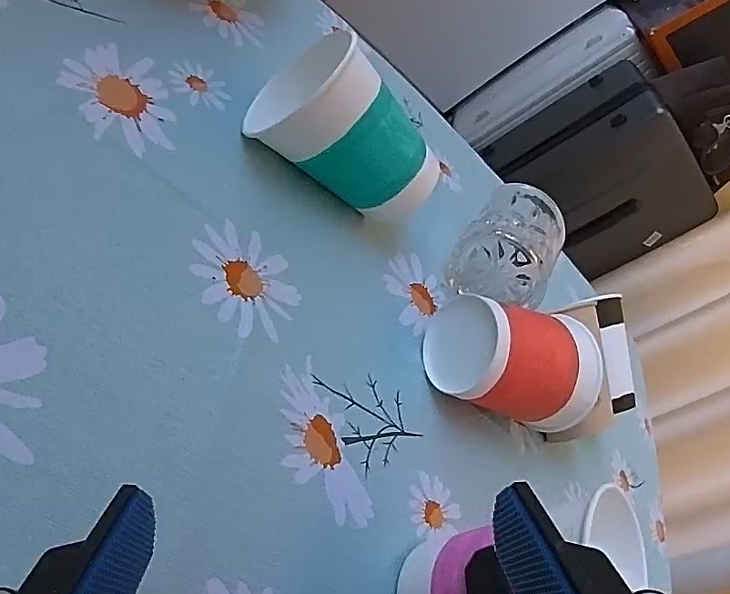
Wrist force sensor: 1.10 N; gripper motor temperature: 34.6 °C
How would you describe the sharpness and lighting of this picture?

Fairly clear, with soft indoor light

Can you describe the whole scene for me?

Several paper cups with coloured bands and a clear patterned glass sit on a table with a flowery cloth. Two gripper fingers show at the bottom edge. Suitcases and a pale curtain can be seen beyond the table.

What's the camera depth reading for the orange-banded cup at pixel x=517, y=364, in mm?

Approx. 276 mm.

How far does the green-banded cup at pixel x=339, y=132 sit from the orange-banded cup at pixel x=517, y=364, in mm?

Approx. 143 mm.

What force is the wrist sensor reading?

The wrist force sensor reads 1.10 N.

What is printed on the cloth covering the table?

It has white daisies with orange centres and some thin dark sprigs on a pale blue-green background.

